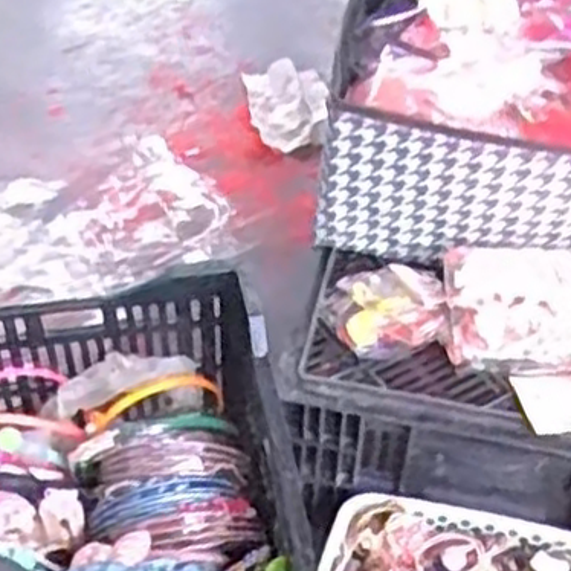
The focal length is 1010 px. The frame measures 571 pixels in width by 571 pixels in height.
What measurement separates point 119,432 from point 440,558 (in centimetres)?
28.6

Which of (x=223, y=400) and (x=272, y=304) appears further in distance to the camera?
(x=272, y=304)

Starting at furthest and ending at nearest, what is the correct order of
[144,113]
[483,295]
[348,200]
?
[144,113] → [348,200] → [483,295]

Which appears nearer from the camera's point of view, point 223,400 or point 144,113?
point 223,400

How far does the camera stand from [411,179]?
0.855m

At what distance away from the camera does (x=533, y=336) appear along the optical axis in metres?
0.809

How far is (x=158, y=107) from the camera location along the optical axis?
4.913ft

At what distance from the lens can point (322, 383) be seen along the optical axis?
2.806 feet

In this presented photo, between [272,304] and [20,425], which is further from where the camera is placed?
[272,304]

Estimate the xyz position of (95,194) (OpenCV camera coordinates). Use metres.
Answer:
(-0.225, -0.107, 1.212)

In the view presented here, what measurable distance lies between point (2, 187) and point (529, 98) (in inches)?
25.80

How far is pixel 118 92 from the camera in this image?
1523mm

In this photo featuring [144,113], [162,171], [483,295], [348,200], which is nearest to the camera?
[483,295]

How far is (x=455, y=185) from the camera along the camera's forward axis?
2.782 feet

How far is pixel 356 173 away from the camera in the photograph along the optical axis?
869mm

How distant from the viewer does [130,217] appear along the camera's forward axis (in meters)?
1.233

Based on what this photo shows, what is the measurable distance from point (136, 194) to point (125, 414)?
1.387 ft

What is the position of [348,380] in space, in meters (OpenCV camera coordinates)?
(0.054, 0.081, 0.853)

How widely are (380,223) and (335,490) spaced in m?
0.246

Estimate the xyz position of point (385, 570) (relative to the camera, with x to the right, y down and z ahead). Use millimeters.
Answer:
(82, 234, 821)

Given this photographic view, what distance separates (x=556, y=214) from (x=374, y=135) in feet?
0.556

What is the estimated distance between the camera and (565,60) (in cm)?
89.7

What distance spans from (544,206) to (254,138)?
0.666 metres
